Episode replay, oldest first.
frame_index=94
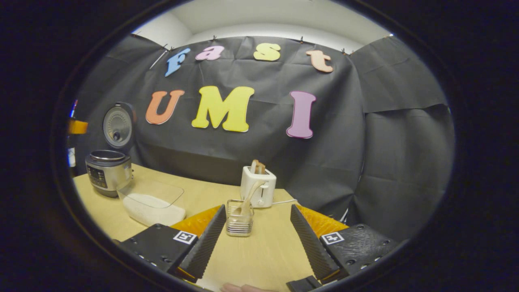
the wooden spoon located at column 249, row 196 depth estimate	408 millimetres
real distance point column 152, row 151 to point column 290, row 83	1060 millimetres
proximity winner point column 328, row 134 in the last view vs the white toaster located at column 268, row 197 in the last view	The white toaster located at column 268, row 197 in the last view
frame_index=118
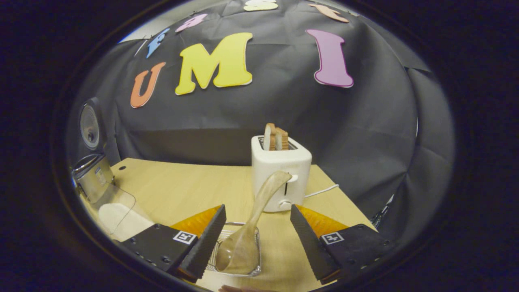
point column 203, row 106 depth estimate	457 millimetres
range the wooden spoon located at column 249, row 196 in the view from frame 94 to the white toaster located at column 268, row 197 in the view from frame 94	146 millimetres
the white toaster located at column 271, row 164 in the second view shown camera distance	254 millimetres
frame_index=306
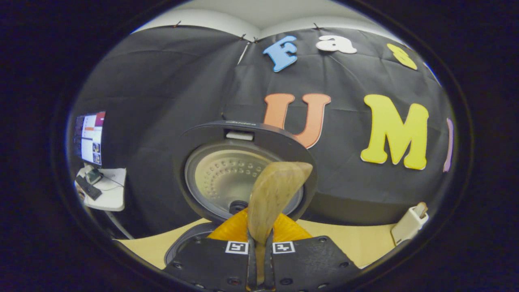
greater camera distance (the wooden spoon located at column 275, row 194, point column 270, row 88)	Point column 270, row 88
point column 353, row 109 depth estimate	407 millimetres
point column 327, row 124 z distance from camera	480 millimetres
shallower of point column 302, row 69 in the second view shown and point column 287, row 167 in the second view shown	Point column 287, row 167 in the second view shown
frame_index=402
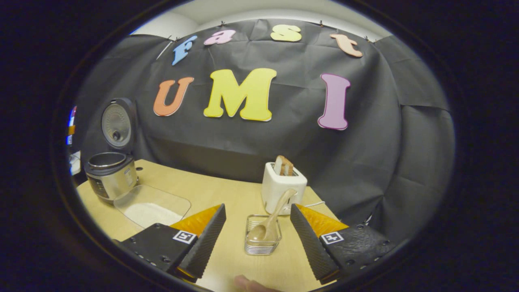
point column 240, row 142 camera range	627 millimetres
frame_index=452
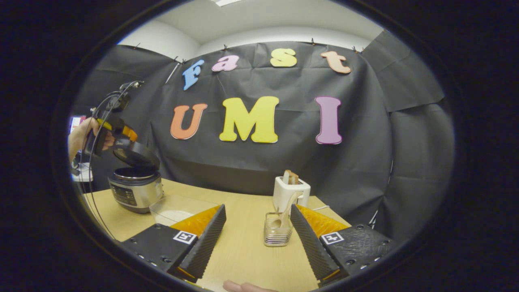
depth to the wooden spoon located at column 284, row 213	372 millimetres
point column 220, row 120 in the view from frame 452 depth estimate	807 millimetres
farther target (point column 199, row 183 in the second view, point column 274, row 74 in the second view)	Point column 199, row 183 in the second view
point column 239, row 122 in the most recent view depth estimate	772 millimetres
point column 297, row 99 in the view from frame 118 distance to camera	393 millimetres
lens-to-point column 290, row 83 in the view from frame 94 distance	690 millimetres
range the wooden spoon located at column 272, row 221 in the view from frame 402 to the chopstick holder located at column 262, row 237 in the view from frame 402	51 millimetres
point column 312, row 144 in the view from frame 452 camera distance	670 millimetres
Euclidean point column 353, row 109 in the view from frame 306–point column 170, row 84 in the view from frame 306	1087 millimetres
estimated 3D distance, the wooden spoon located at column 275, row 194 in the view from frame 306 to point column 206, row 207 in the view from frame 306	169 millimetres
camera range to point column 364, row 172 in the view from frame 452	603 millimetres
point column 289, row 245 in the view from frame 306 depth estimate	64 millimetres
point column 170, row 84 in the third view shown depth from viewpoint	655 millimetres
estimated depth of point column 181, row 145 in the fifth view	858 millimetres
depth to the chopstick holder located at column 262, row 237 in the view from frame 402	243 millimetres
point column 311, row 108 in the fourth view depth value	518 millimetres
